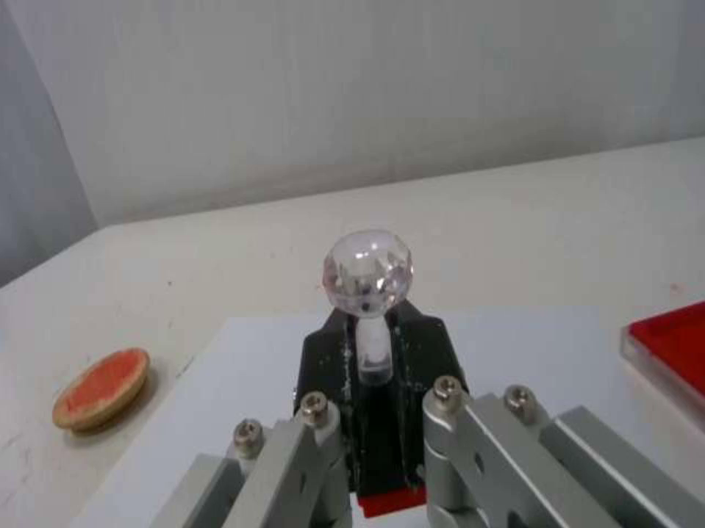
<question>From the camera's point of view, is pixel (516, 232) or pixel (207, 354) farther away?
1. pixel (516, 232) 2. pixel (207, 354)</question>
<answer>1</answer>
<question>Which is nearest the camera out of pixel (226, 424) and pixel (71, 175)?
1. pixel (226, 424) 2. pixel (71, 175)</question>
<answer>1</answer>
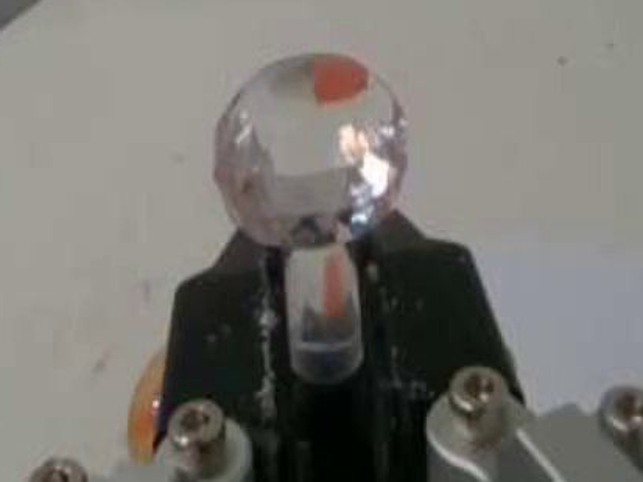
<question>From the camera's point of view, is pixel (137, 272) or pixel (349, 95) farther away?
1. pixel (349, 95) 2. pixel (137, 272)</question>
<answer>2</answer>
<question>Which is nearest the camera out of pixel (467, 201) and pixel (410, 411)?
1. pixel (467, 201) 2. pixel (410, 411)</question>
<answer>2</answer>
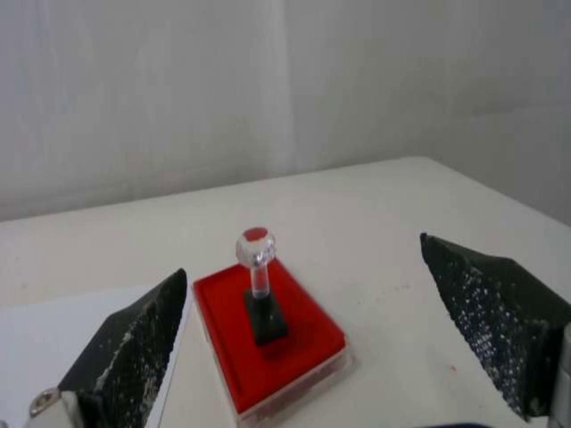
<question>From the camera's point of view, is the stamp near (260, 285) or pixel (536, 28) farther away?
1. the stamp near (260, 285) 2. pixel (536, 28)</question>
<answer>2</answer>
<question>Which is nearest the camera out of pixel (308, 134) and pixel (192, 399)?
1. pixel (308, 134) 2. pixel (192, 399)</question>
<answer>2</answer>
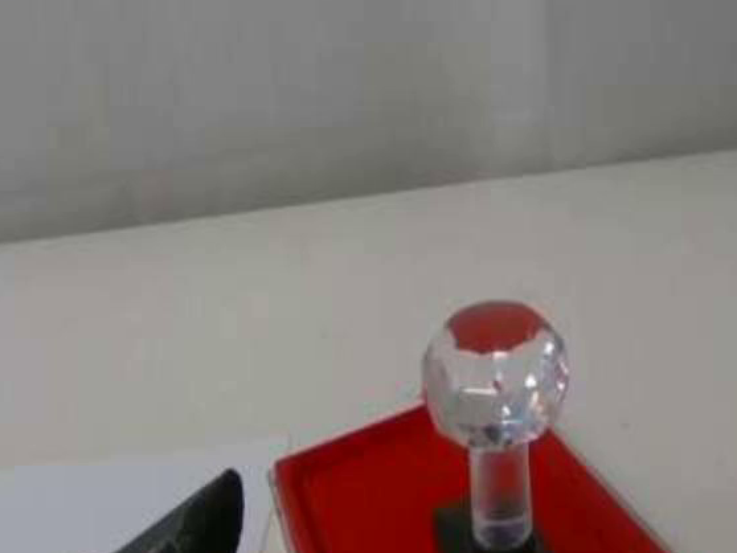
<question>From the camera's point of view, is the stamp near (503, 495) or pixel (662, 40) farther away?
1. the stamp near (503, 495) 2. pixel (662, 40)</question>
<answer>2</answer>
<question>Which is nearest the camera out of pixel (315, 388) and pixel (279, 64)?
1. pixel (279, 64) 2. pixel (315, 388)</question>
<answer>2</answer>
